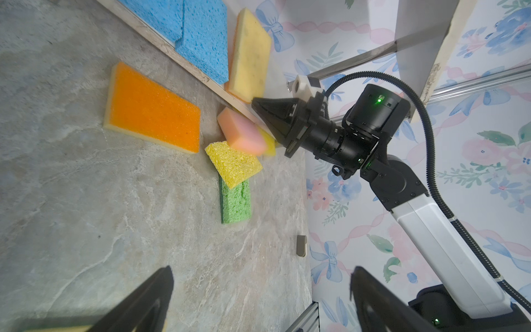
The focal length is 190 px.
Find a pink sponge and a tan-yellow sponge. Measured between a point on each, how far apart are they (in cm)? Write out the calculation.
Pink sponge: at (244, 137), depth ≈ 34.1 cm
Tan-yellow sponge: at (236, 165), depth ≈ 32.9 cm
Gap in the image plane ≈ 4.9 cm
Depth gap = 34.1 - 32.9 = 1.2 cm
Total distance = √(gap in the image plane² + depth gap²) = √(4.9² + 1.2²) = 5.0 cm
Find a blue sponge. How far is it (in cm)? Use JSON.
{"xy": [202, 45], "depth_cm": 23.4}
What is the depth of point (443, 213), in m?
0.272
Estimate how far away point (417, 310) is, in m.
0.332
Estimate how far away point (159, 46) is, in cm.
21.1
